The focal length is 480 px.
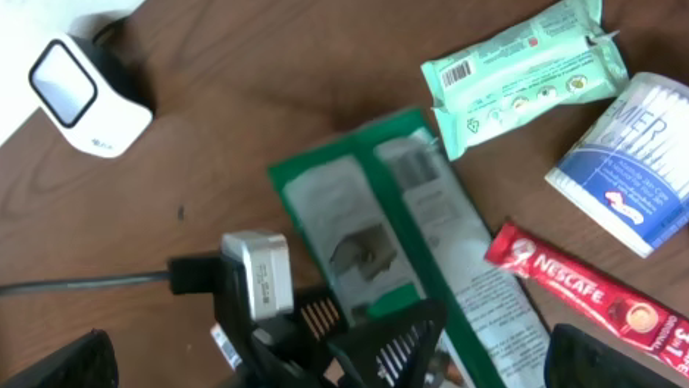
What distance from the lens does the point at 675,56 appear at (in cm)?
32.8

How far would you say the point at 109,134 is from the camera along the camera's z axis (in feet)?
1.75

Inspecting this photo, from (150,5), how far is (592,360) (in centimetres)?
61.7

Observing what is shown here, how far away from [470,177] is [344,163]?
0.10 m

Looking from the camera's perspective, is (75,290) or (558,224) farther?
(75,290)

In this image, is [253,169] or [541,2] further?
[253,169]

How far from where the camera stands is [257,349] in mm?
256

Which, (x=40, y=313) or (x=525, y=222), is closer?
(x=525, y=222)

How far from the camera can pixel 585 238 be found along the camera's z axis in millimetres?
345

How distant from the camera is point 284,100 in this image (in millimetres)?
470

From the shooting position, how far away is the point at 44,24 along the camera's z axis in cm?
54.7

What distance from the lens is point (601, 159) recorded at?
280 millimetres

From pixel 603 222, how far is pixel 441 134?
0.461 ft

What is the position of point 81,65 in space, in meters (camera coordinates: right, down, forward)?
(-0.287, -0.140, 0.504)

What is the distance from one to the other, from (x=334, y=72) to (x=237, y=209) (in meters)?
0.17

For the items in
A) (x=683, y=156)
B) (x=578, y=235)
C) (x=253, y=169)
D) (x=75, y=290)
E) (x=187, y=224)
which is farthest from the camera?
(x=75, y=290)

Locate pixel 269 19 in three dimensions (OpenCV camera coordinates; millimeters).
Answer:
(-77, -178, 485)

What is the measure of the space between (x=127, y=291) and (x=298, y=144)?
28.7 centimetres

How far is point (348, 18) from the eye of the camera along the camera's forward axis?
1.454 ft

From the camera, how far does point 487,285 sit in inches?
14.19

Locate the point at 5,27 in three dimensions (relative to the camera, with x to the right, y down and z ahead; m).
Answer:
(-0.390, -0.192, 0.525)

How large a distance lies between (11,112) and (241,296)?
24.12 inches

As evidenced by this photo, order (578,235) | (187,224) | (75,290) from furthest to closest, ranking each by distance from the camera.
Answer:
(75,290)
(187,224)
(578,235)
